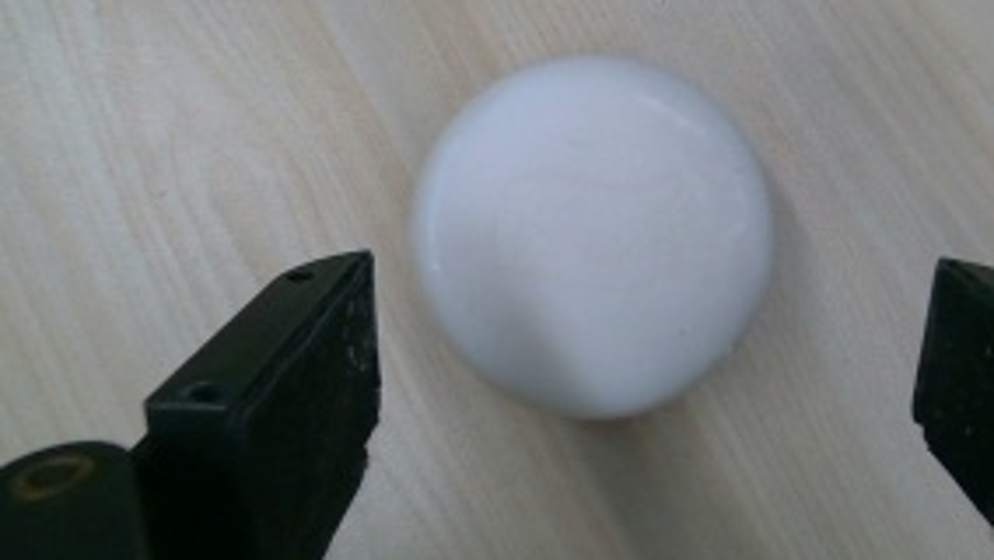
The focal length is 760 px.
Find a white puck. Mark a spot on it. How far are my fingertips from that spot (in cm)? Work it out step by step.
Where the fingertips would meet: pixel (632, 285), depth ≈ 11.2 cm
White puck: pixel (593, 232), depth ≈ 13.2 cm
Ahead = object depth − fingertip depth = 13.2 − 11.2 = 2.0 cm
Right of the fingertips ≈ -0.5 cm
Down from the fingertips ≈ -0.8 cm
Straight-line distance = √(ahead² + right² + down²) = √(2.0² + (-0.5)² + (-0.8)²) = 2.2 cm
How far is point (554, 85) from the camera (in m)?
0.136
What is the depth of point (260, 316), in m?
0.078
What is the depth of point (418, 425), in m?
0.163
